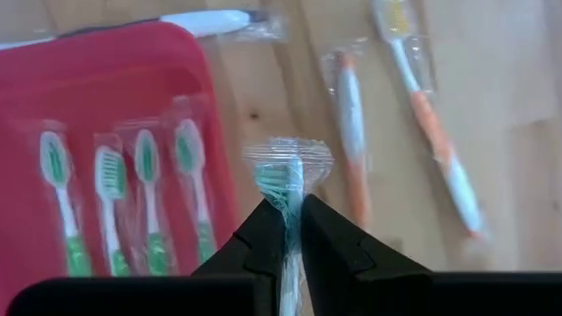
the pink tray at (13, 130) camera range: 180 mm
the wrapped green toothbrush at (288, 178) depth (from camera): 102 mm
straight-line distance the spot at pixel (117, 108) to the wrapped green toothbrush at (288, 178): 134 mm
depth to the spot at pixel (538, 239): 242 mm
